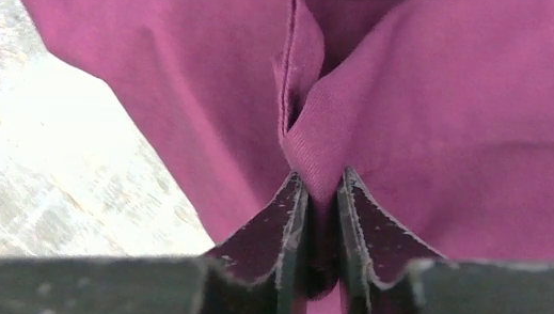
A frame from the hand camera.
Relative to the camera, pixel (196,137) sits at a depth of 19.3 cm.
Seen from the camera, pixel (187,289) lies at a depth of 3.4 cm.
Of pixel (33,5) and pixel (268,2), the one sitting further away is pixel (33,5).
